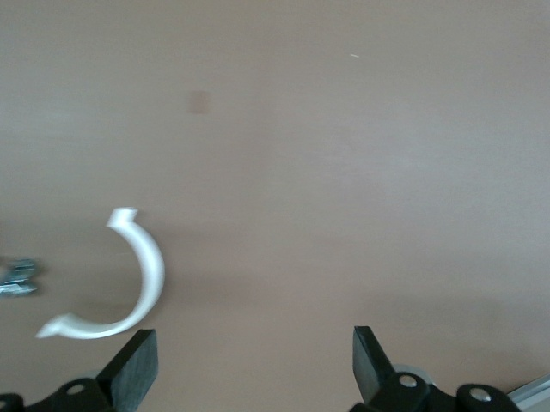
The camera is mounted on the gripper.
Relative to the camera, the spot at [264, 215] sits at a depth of 0.456 m.
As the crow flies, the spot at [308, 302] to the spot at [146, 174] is 0.282 m.
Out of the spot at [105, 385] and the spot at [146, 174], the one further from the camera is the spot at [146, 174].
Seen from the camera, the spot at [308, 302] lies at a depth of 0.467 m.
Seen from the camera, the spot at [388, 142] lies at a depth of 0.456 m.
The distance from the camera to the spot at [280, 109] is 0.446 m.
